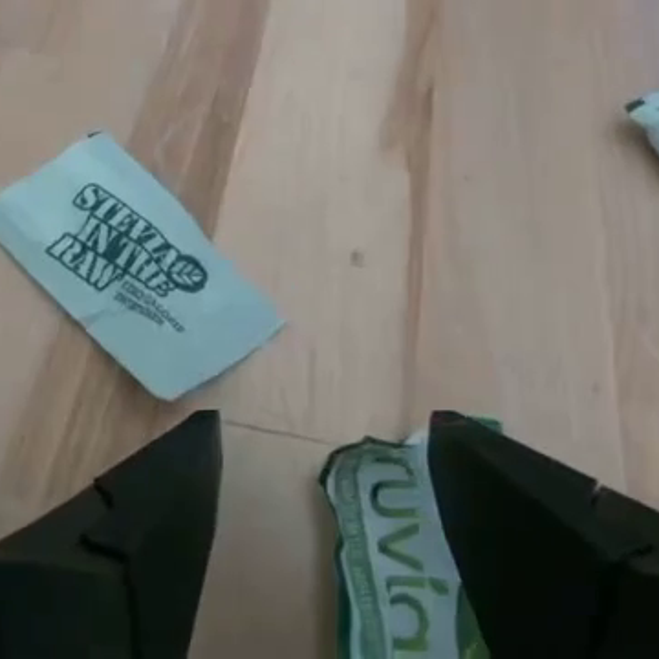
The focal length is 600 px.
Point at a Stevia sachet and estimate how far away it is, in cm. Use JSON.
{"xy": [129, 288], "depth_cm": 12.2}
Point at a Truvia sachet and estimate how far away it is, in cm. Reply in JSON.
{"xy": [388, 551], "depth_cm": 10.8}
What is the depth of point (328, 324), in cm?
12.7
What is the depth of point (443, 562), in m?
0.109
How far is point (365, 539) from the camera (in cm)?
10.9
